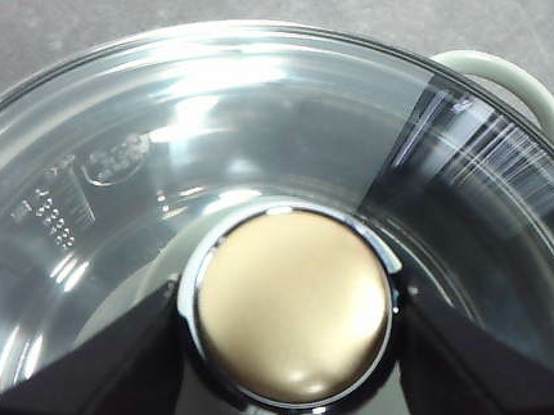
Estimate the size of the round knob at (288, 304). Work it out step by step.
True size ≈ 3.5 cm
Edge pixels: (201, 275), (384, 336)
Size in the image = √((384 - 201)² + (336 - 275)²) = 193 px
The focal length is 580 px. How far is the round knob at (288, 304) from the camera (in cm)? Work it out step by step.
Distance = focal length × true size / size in the image = 580 × 3.5 / 193 = 10.5 cm
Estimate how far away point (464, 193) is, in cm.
21.3
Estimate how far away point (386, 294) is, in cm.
11.0
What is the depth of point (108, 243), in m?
0.207
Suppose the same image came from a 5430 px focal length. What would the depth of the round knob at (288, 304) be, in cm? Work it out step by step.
Distance = focal length × true size / size in the image = 5430 × 3.5 / 193 = 98.5 cm
